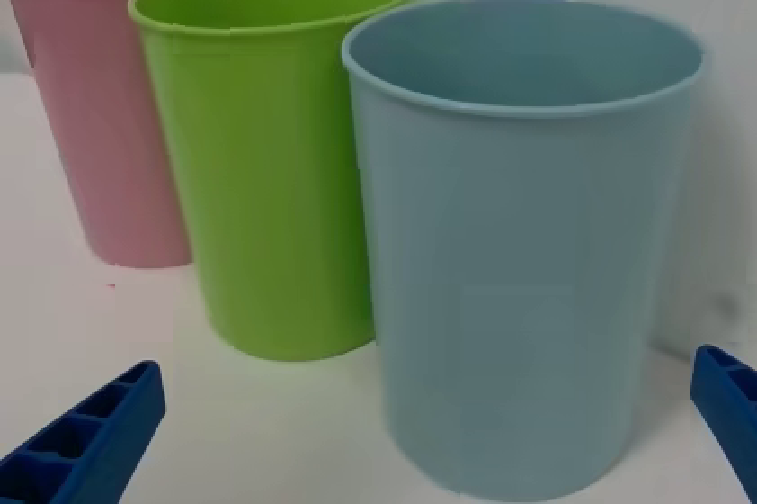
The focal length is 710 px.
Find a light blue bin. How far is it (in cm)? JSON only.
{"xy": [516, 242], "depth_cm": 28.8}
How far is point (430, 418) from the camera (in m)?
0.359
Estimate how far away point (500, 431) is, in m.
0.343
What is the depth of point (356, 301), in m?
0.451
